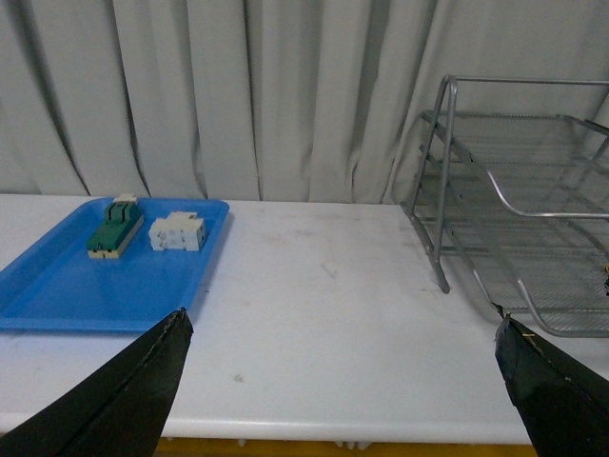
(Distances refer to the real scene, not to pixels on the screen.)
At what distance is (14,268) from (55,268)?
0.053 metres

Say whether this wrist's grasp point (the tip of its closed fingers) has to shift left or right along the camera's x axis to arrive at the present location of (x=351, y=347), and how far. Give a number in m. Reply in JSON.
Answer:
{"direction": "right", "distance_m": 0.046}

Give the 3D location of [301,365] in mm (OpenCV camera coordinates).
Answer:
(-3, 142, 411)

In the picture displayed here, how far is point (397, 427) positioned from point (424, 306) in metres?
0.187

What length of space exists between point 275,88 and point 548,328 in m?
0.500

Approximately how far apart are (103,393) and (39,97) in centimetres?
73.0

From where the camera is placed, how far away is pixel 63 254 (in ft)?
1.896

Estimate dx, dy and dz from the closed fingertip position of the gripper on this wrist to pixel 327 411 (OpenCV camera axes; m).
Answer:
(0.014, 0.149, 0.262)

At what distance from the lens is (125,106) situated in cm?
63.8

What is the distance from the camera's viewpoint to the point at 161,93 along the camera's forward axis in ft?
2.034

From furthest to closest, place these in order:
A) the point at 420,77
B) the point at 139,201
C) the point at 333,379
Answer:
the point at 139,201 > the point at 420,77 > the point at 333,379

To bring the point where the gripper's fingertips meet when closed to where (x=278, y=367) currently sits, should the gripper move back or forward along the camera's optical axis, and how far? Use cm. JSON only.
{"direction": "forward", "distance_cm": 30.4}

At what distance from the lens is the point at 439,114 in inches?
22.40

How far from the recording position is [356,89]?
2.005ft

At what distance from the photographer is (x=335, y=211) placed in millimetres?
729

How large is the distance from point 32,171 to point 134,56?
0.313 m

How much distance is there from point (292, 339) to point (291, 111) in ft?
1.266

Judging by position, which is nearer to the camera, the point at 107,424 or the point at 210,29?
the point at 107,424

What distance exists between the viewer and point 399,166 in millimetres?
696

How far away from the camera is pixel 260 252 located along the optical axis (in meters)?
0.600

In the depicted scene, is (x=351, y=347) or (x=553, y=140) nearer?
(x=351, y=347)

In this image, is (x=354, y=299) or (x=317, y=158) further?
(x=317, y=158)

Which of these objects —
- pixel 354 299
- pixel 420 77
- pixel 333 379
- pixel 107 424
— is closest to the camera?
pixel 107 424

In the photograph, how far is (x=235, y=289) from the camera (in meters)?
0.518

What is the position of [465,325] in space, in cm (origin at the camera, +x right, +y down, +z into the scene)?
(20.2, 11.4, 47.2)

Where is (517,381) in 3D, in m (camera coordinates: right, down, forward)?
(0.051, 0.035, 0.090)

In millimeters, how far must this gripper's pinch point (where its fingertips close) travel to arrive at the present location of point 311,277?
447
